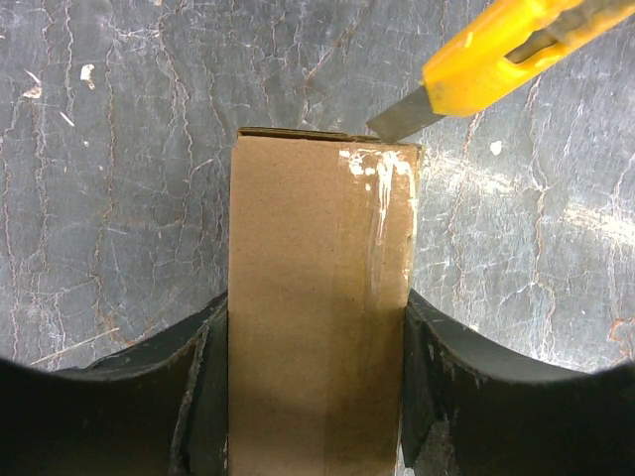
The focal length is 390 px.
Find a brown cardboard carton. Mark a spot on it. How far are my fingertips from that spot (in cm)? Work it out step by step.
Where the fingertips would meet: pixel (317, 289), depth: about 14.9 cm
Brown cardboard carton: pixel (322, 203), depth: about 10.4 cm
Ahead = object depth - fingertip depth = 10.4 - 14.9 = -4.5 cm
Right of the fingertips: about 0.2 cm
Down from the fingertips: about -2.9 cm
Straight-line distance = sqrt(ahead^2 + right^2 + down^2) = sqrt((-4.5)^2 + 0.2^2 + (-2.9)^2) = 5.4 cm
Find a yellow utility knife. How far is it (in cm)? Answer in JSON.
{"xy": [519, 37], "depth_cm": 6.8}
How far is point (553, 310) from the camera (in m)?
0.220
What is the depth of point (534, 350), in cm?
22.2
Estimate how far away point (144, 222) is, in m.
0.188
